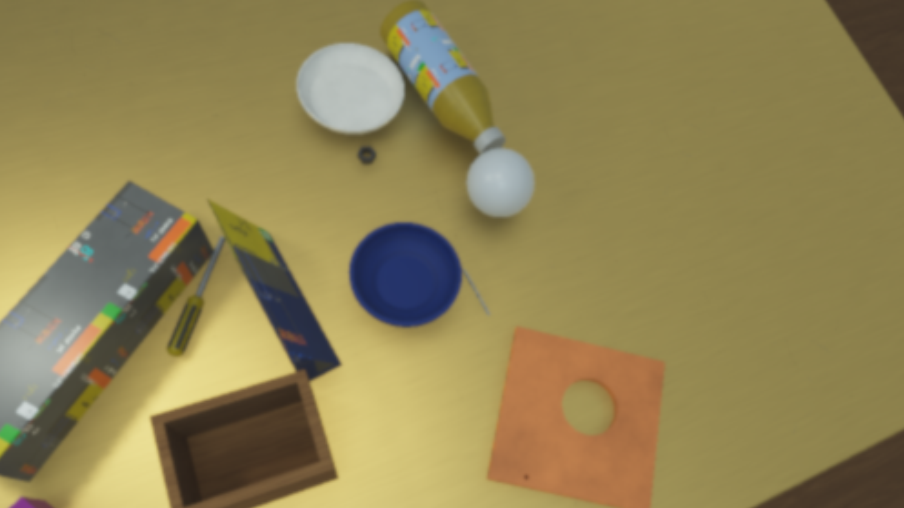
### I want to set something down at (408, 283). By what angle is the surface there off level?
approx. 0°

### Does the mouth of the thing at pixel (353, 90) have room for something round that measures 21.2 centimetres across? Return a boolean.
false

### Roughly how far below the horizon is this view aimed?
approx. 65°

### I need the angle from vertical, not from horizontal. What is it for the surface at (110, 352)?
approx. 0°

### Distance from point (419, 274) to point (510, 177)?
approx. 12.6 centimetres

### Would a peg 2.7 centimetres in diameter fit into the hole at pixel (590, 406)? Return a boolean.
true

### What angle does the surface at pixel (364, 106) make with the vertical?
approx. 90°

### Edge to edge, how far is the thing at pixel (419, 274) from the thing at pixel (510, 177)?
approx. 4.8 centimetres

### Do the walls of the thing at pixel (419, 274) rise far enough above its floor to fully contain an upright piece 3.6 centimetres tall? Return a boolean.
false

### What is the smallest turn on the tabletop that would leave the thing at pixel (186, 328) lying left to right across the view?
approx. 76°

